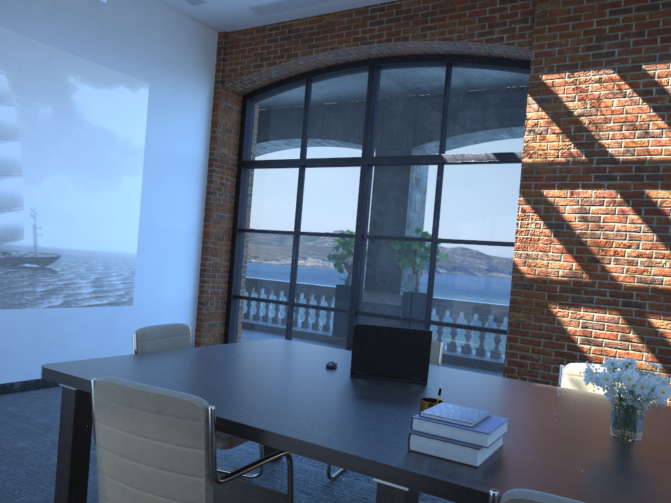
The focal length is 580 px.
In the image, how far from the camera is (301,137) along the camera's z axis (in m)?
6.82

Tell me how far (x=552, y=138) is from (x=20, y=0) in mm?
4648

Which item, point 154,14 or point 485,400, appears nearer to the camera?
point 485,400

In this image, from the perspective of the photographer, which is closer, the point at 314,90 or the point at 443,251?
the point at 443,251

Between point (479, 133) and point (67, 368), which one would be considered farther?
point (479, 133)

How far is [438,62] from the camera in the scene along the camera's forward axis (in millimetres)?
5856

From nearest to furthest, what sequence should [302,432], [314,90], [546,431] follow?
[302,432] < [546,431] < [314,90]

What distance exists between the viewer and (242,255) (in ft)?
23.8

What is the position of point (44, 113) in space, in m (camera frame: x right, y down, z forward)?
(-2.60, -1.44, 5.19)

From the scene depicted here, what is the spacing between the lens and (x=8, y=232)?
5008 mm

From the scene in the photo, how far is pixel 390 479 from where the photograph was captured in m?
1.69

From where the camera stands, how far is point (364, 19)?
5.89m

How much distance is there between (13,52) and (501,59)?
14.3ft

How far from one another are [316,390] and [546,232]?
3.05m

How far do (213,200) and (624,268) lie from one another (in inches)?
177

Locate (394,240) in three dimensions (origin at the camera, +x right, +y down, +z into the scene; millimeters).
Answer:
(628, -360, 6146)

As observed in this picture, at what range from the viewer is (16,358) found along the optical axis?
515cm

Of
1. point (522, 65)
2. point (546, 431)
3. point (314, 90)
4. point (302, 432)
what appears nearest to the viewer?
point (302, 432)

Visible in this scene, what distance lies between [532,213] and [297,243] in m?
2.83

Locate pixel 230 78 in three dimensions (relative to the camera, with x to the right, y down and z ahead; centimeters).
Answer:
(-124, -230, 683)

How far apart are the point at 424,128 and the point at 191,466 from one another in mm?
4839

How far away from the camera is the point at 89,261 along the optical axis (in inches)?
224

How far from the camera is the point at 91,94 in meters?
5.57
